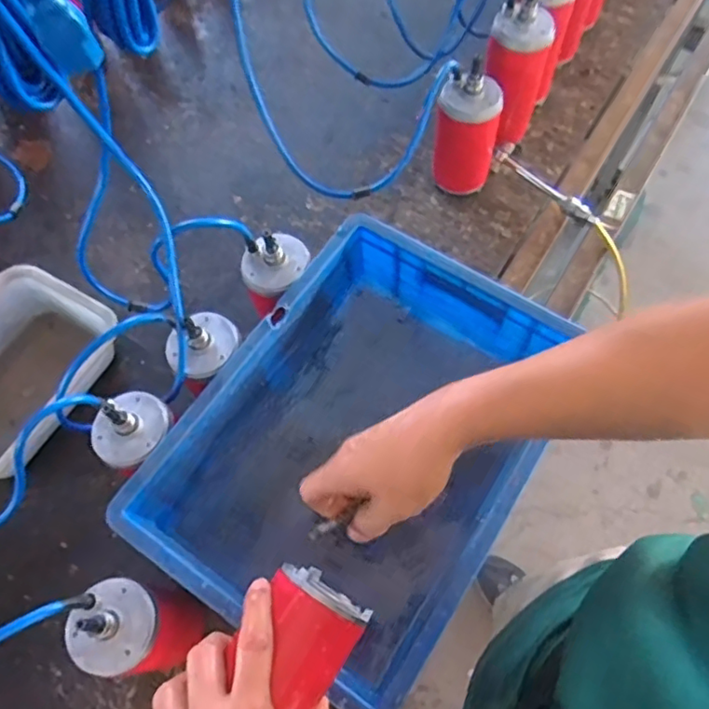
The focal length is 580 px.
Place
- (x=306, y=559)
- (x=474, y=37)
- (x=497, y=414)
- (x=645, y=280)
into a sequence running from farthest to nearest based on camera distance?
1. (x=645, y=280)
2. (x=474, y=37)
3. (x=306, y=559)
4. (x=497, y=414)

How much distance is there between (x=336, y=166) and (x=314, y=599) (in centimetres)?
62.6

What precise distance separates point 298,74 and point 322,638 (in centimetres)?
80.8

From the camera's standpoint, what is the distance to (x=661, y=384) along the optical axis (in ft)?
1.201

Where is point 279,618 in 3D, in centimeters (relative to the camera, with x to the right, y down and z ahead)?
(-5.2, 18.2, 39.2)

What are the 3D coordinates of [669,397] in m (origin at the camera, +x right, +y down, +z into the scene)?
(0.206, 0.028, 0.372)

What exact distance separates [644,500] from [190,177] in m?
1.173

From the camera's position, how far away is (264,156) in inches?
33.17

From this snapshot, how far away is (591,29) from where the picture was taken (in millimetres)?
937

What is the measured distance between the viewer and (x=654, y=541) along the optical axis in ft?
1.386

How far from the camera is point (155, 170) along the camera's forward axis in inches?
33.67

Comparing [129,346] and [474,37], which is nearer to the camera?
[129,346]

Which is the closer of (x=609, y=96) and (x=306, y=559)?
(x=306, y=559)

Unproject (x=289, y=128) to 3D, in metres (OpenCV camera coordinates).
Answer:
(-0.094, -0.326, 0.850)

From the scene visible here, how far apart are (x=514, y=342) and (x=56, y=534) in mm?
555

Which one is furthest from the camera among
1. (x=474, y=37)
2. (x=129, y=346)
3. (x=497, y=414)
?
(x=474, y=37)

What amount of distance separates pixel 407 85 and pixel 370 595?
27.13 inches

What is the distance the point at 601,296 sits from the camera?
1447mm

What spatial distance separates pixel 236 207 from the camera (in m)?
0.812

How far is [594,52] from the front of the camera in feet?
3.043

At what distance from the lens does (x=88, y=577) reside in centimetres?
61.2

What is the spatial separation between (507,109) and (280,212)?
14.07 inches

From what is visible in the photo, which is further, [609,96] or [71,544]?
[609,96]
